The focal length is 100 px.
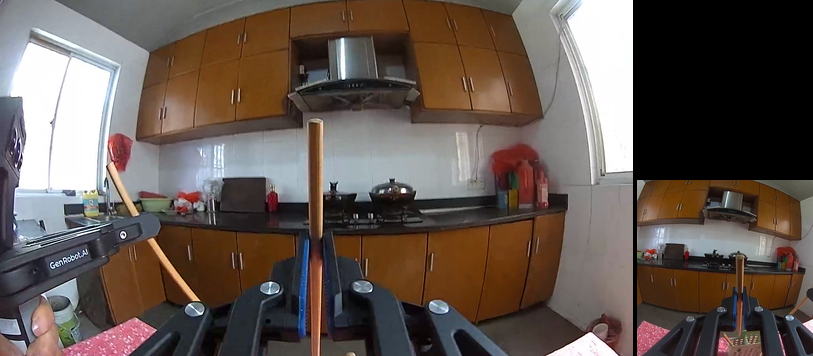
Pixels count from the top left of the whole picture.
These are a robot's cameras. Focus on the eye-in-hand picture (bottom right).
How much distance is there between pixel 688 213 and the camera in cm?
135.1

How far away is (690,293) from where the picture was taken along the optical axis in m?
1.380

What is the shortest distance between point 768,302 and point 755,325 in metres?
1.769

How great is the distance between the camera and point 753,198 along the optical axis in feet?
5.037

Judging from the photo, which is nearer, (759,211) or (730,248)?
(759,211)

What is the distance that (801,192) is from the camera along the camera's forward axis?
46.20 inches

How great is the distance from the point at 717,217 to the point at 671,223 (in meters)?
0.935

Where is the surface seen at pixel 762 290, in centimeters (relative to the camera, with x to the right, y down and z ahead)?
(59.3, 36.1, 149.9)

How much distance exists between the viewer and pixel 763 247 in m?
1.964

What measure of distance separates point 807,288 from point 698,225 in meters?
2.464

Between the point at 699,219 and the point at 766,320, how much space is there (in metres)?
1.639

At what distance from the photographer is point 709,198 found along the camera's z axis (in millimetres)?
1579

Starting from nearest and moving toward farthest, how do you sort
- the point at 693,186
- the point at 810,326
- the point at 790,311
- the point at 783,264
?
the point at 810,326 < the point at 693,186 < the point at 790,311 < the point at 783,264

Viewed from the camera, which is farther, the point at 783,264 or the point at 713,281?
the point at 783,264

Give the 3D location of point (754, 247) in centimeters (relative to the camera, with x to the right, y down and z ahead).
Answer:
(58.7, -42.3, 194.2)

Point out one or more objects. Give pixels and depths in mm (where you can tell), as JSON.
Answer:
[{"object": "perforated holder", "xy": [744, 348], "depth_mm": 238}, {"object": "white-tiled wall", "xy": [723, 237], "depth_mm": 1851}, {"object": "steel range hood", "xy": [731, 206]}, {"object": "red cloth", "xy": [647, 336]}]

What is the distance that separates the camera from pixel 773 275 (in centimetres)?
147.6

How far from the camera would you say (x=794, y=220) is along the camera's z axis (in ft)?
5.093
